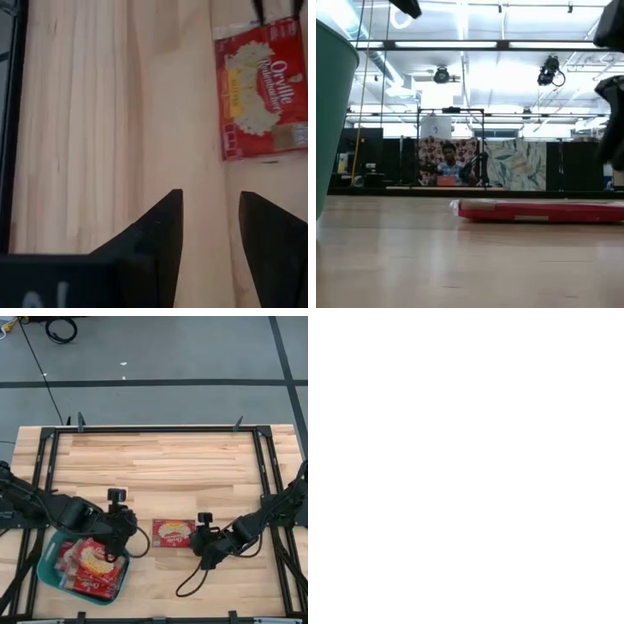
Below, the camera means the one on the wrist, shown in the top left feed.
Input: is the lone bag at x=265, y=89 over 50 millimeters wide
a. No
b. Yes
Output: b.
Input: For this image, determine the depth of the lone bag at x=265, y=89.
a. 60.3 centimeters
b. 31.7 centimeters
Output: b.
